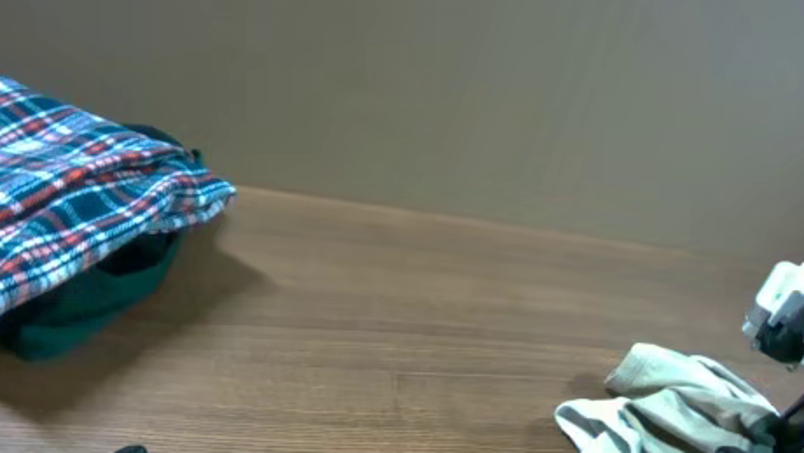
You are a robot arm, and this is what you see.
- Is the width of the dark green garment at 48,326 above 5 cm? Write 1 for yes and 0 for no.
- 0
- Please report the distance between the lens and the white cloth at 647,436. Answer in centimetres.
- 36.1 cm
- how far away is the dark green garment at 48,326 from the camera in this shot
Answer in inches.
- 12.9 in
